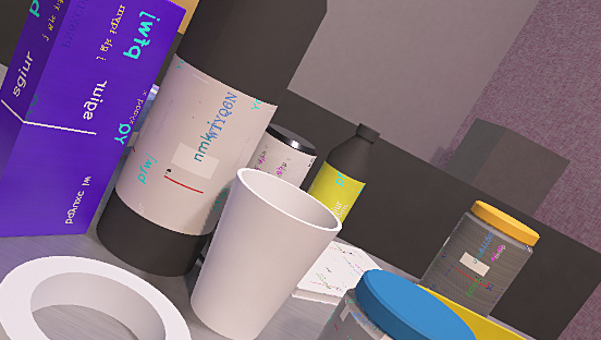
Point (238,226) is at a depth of 13.2 inches.
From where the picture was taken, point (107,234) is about 14.8 inches away.
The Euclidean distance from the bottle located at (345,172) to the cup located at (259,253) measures 12.9 inches.
